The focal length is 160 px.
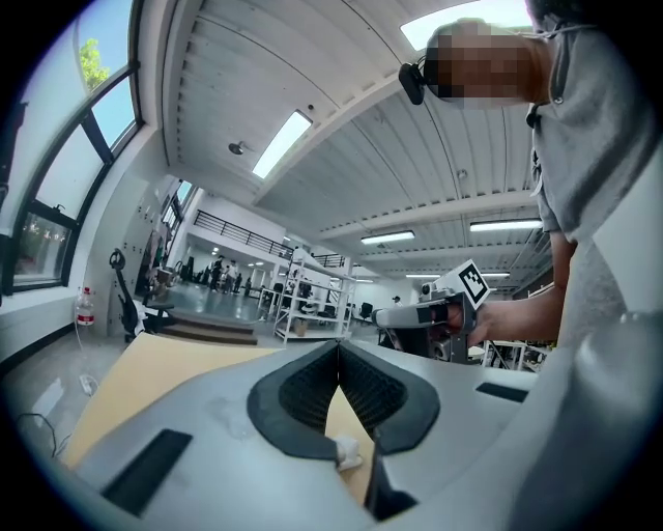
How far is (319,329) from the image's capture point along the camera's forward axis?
14.174 feet

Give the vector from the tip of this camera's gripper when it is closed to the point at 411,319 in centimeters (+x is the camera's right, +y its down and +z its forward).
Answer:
(9.1, 1.9, 7.7)

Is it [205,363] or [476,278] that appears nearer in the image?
[476,278]

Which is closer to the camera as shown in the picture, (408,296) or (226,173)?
(226,173)

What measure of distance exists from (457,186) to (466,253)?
232.8 cm

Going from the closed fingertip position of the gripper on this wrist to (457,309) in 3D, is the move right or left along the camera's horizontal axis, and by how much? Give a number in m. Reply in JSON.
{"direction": "right", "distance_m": 0.169}

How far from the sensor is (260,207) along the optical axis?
3225 mm

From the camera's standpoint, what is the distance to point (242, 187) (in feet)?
9.03

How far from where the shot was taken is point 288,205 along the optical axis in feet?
10.63

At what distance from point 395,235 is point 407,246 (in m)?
1.37

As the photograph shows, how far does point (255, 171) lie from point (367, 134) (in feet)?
4.93

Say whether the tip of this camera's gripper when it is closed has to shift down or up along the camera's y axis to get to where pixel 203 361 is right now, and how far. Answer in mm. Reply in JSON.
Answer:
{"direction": "down", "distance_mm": 321}

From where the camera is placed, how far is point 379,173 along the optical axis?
1993 mm

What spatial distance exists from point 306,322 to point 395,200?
305.7cm

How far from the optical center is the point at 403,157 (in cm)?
163.3

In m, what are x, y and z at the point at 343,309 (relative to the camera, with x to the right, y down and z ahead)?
(0.240, 1.389, 4.731)

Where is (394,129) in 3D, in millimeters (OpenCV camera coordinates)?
(624, -1450, 1309)

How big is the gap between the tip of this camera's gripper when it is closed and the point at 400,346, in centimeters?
18.8

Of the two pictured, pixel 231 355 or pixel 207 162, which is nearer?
pixel 231 355

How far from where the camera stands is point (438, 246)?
3621mm

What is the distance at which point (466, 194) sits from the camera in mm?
1837

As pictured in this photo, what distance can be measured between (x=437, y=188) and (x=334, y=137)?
63.40 inches

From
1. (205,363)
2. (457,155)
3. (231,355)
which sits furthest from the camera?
(457,155)

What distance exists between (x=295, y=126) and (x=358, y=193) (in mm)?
1550

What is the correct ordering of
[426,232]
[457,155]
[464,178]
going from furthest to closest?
[426,232] > [464,178] > [457,155]

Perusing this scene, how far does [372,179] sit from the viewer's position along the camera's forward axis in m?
2.14

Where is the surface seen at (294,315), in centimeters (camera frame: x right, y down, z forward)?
(-88.3, 110.6, 323.8)
